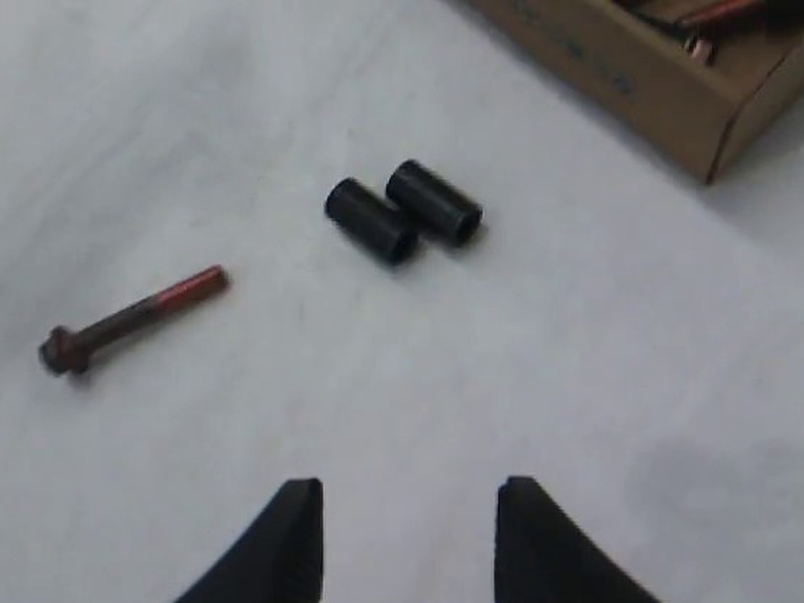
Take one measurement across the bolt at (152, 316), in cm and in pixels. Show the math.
Physical span ≈ 7.2 cm
Opposite edges: (42, 360), (224, 289)
Span in pixels = √((224 - 42)² + (360 - 289)²) = 195 px
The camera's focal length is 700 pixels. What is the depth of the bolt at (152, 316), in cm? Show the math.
Depth = focal length × physical span / span in pixels = 700 × 7.2 / 195 = 25.8 cm
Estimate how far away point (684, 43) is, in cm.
25.3
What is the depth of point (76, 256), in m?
0.295
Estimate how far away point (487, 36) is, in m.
0.276
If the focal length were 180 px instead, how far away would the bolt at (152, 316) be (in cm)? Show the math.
Depth = focal length × physical span / span in pixels = 180 × 7.2 / 195 = 6.6 cm
